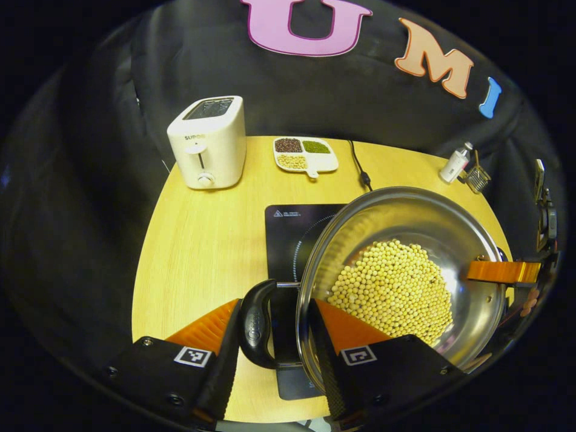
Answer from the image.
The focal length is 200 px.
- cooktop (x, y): (291, 230)
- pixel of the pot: (403, 282)
